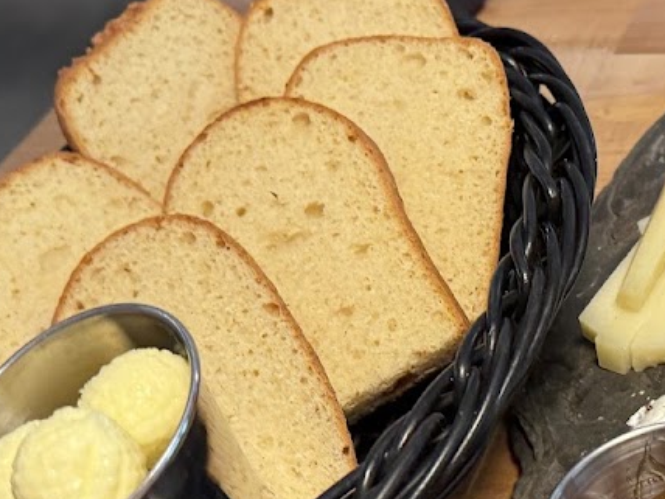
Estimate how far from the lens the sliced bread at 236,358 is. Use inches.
20.2 inches
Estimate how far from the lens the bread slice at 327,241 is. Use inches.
21.3 inches
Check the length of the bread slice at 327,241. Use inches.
4.0 inches
